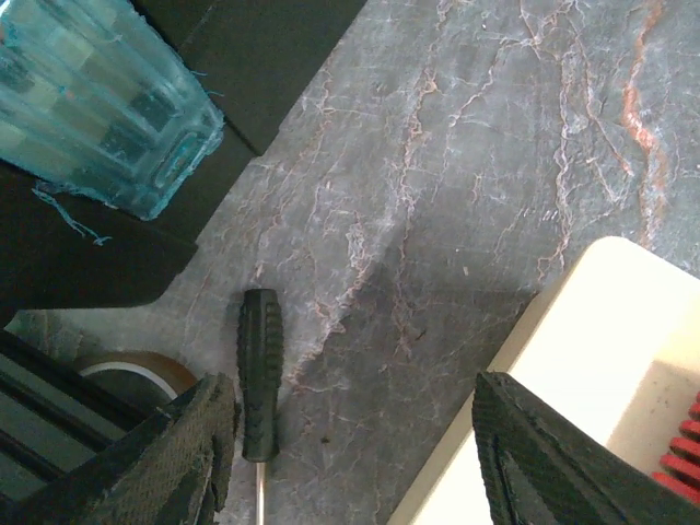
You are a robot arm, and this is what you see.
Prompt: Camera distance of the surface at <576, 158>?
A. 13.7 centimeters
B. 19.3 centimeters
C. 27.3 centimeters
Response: B.

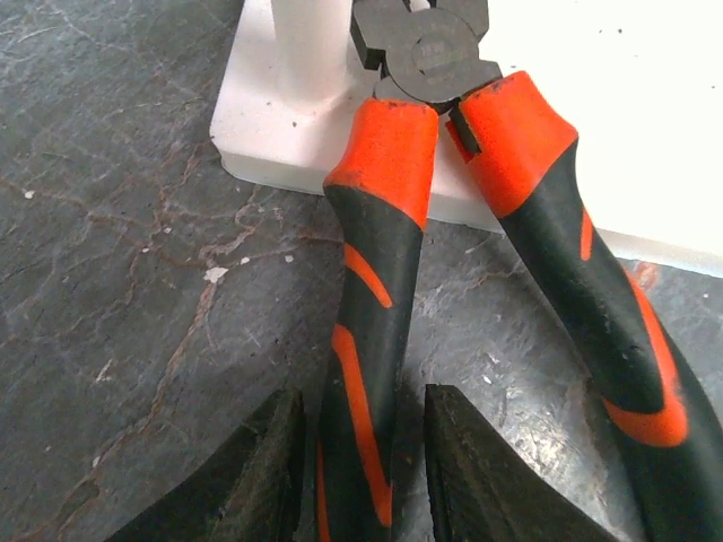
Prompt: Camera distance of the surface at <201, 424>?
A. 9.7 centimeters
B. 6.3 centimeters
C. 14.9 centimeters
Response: A.

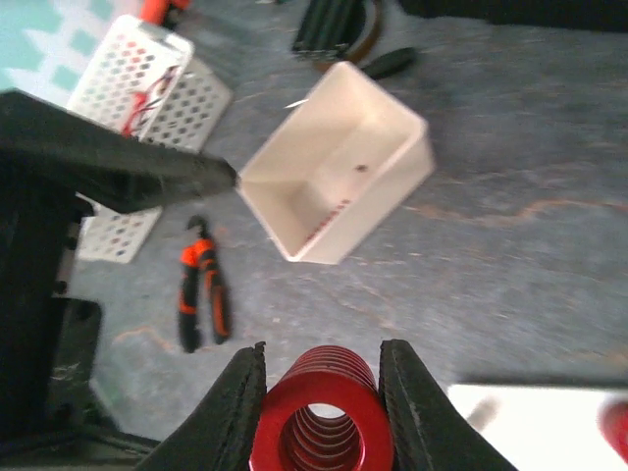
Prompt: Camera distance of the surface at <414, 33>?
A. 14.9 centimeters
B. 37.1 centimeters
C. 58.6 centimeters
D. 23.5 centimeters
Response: B.

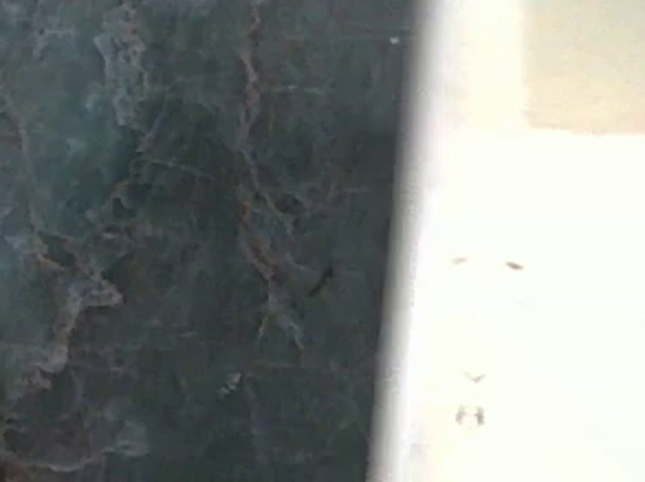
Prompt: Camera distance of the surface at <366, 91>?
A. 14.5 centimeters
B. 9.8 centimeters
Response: A.

